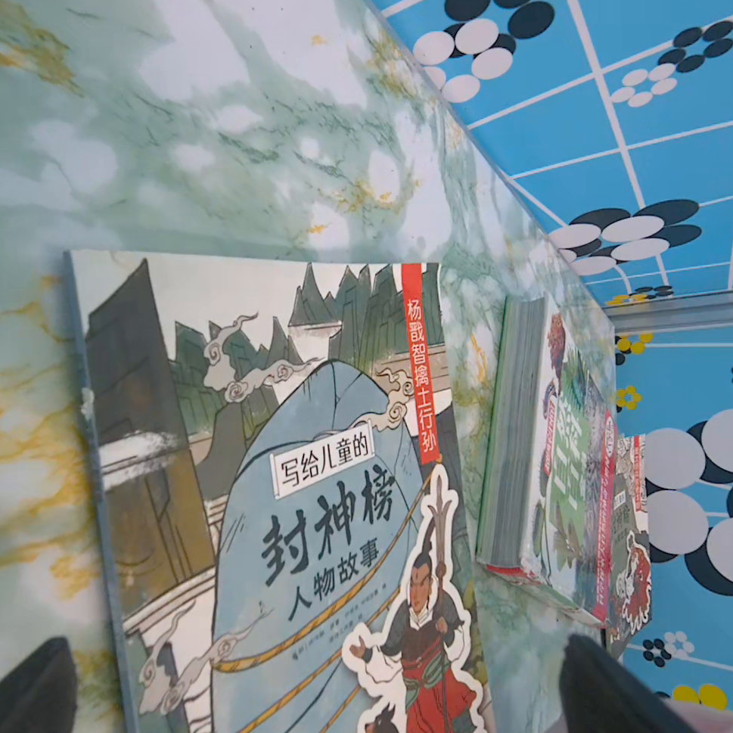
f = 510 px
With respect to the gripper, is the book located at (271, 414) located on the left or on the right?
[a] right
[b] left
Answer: b
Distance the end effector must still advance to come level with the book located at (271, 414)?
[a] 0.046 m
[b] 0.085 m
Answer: b
